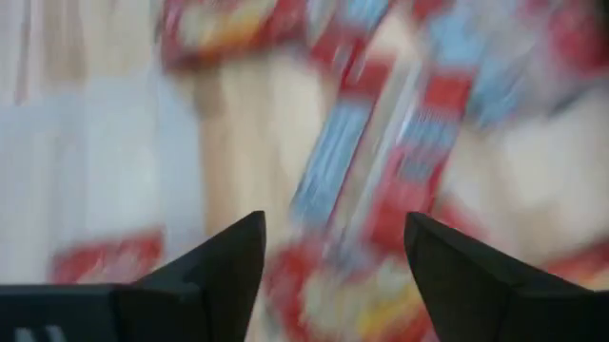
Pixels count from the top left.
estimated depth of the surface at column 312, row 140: 27.7 cm
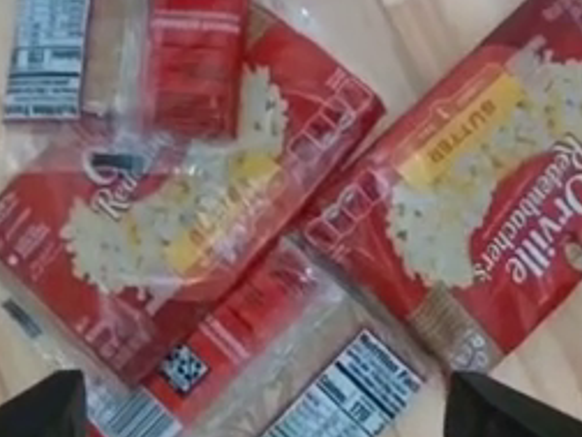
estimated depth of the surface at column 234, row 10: 31.8 cm
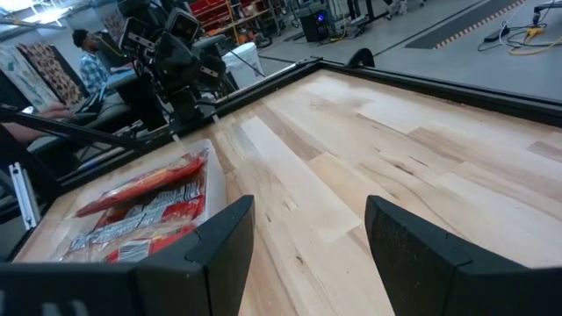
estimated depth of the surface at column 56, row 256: 39.0 cm
